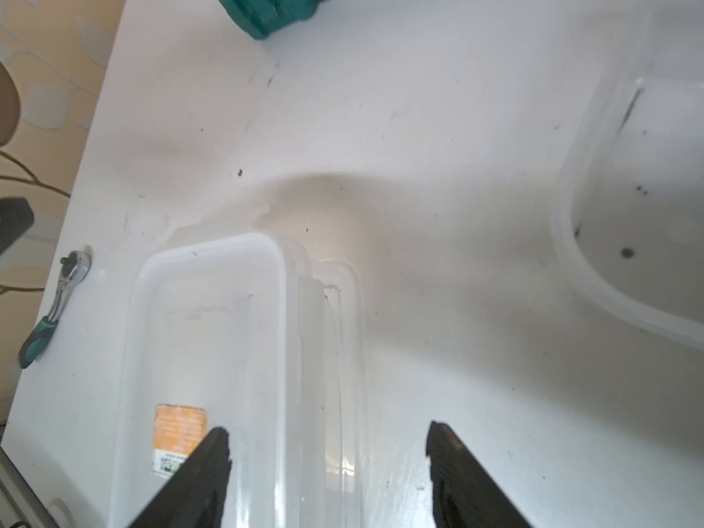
Which sits further from the lens, point (x=208, y=17) or point (x=528, y=102)?
Point (x=208, y=17).

Estimate the camera's range to point (x=343, y=446). Report lengths in inches.
7.7 inches.

Along the viewing direction, how far away is point (x=95, y=46) (inches)?
18.2 inches.

is point (x=216, y=92) behind point (x=604, y=175) depth-wise
Yes or no?
Yes.

For this image, determine the depth of point (x=13, y=486). Report lengths in inches.
13.2 inches.

